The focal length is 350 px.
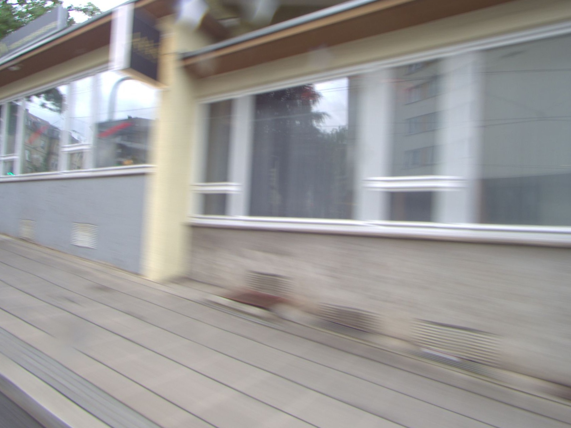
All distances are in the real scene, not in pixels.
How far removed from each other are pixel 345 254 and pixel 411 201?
118 centimetres

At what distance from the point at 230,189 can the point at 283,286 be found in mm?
1952

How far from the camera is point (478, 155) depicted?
15.4 feet

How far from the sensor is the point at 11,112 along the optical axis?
10.7 meters

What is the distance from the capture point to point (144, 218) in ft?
21.1

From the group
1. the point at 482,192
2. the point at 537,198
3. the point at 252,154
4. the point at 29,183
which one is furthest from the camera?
the point at 29,183

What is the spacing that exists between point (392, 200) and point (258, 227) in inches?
86.0

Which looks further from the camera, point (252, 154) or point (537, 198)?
point (252, 154)

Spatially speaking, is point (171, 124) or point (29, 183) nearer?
point (171, 124)

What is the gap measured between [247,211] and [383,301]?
290 cm

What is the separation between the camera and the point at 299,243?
5375 millimetres

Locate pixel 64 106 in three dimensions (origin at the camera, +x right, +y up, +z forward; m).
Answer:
(-5.81, 2.70, 9.11)

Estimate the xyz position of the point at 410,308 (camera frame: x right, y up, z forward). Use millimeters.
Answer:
(1580, -1156, 4494)

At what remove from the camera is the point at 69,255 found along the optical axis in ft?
25.0

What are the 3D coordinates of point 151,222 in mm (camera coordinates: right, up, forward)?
(-2398, -146, 6230)

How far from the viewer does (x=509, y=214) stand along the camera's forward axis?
4.37 m

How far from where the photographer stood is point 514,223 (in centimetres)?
432

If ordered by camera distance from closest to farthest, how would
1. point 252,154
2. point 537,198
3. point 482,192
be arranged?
point 537,198 → point 482,192 → point 252,154

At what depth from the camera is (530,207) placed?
172 inches

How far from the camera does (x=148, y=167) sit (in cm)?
714

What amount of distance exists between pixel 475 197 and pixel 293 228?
2.55 meters

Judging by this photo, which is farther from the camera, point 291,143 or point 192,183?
point 192,183

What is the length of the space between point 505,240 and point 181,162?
5203 mm
